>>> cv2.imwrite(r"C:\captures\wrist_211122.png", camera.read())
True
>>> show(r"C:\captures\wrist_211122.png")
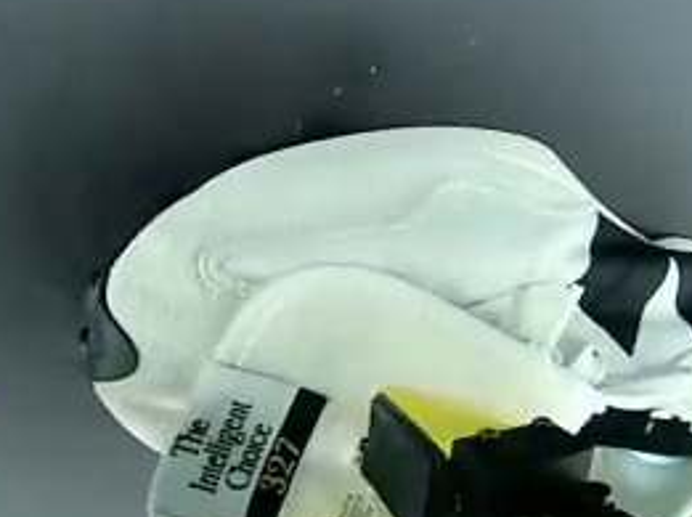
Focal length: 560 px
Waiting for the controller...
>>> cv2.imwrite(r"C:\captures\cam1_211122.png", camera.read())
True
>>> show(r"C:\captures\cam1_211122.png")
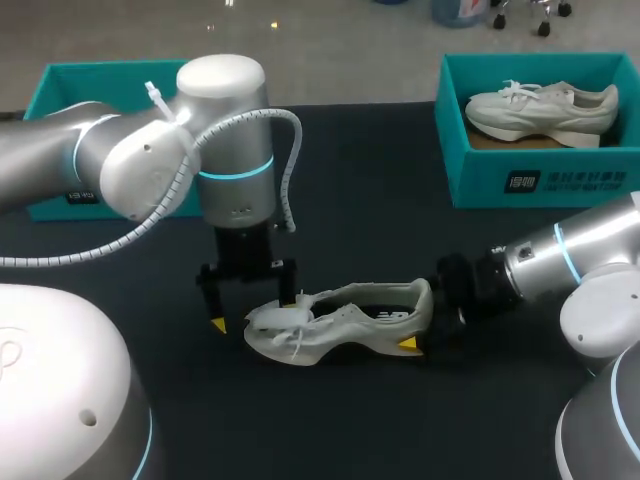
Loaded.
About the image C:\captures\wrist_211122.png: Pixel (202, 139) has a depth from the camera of 15.1 cm.
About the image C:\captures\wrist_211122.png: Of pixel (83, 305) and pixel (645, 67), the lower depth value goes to pixel (83, 305).
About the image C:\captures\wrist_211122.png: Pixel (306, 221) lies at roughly 13.6 cm from the camera.
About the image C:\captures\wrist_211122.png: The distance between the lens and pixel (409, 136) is 15.2 cm.
